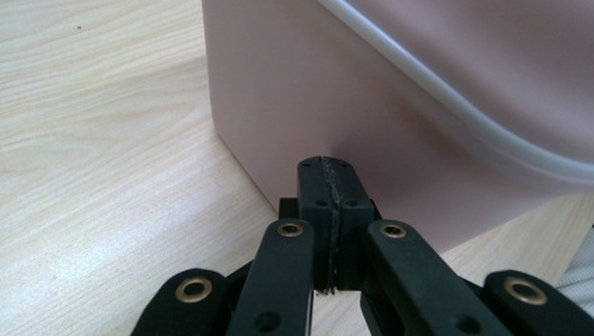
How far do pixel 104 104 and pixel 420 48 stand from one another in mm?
208

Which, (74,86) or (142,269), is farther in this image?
(74,86)

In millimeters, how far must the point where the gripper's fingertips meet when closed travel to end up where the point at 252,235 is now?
73

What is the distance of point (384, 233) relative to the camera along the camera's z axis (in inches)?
2.83

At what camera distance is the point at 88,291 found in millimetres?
142

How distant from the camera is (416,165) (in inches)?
3.04

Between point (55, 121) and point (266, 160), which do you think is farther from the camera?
point (55, 121)

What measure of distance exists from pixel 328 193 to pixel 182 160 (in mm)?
132

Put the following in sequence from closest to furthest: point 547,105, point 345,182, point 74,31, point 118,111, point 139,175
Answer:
point 547,105
point 345,182
point 139,175
point 118,111
point 74,31

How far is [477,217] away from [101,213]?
0.570 ft

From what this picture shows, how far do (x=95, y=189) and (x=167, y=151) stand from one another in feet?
0.144

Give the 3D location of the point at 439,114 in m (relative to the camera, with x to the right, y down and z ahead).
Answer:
(0.031, -0.012, 0.065)

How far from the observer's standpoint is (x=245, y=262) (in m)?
0.161

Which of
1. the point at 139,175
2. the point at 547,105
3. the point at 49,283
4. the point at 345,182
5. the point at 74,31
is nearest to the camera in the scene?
the point at 547,105

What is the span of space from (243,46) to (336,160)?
5.9 cm

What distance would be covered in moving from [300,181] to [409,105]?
0.038m

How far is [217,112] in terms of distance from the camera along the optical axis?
0.184 m

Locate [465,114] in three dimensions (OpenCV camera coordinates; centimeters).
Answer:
(3.4, -1.1, 6.0)

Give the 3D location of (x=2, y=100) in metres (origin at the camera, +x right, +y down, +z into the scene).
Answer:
(-0.184, -0.043, 0.189)

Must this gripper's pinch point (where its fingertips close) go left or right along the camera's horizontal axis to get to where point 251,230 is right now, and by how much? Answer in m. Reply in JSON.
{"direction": "left", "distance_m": 0.035}

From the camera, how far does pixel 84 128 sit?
188mm

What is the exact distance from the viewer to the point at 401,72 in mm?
67

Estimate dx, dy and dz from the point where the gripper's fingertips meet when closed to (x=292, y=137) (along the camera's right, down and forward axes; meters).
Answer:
(-0.012, -0.020, 0.011)

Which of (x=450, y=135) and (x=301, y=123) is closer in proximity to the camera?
(x=450, y=135)

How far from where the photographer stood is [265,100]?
0.128 m

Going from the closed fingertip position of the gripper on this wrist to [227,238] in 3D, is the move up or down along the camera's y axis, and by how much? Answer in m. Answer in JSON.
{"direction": "down", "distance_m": 0.031}

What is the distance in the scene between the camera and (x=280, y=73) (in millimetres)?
103
